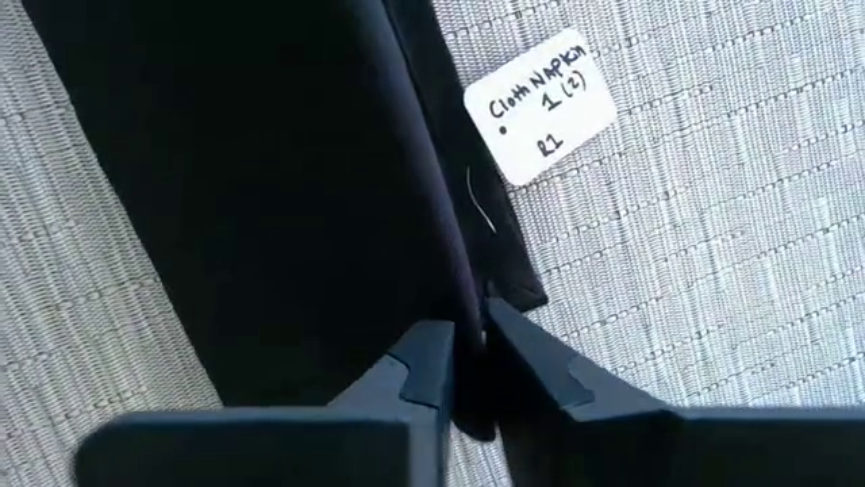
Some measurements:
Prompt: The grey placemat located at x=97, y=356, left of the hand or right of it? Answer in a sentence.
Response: Relative to my fingers, the grey placemat located at x=97, y=356 is on my left.

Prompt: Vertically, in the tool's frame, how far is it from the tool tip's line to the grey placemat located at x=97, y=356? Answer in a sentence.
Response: In the gripper frame, the vertical correction needed to align with the grey placemat located at x=97, y=356 is 1.0 inches down.

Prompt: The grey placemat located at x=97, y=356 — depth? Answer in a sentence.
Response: From the look of it, the grey placemat located at x=97, y=356 is 5.4 inches from the camera.

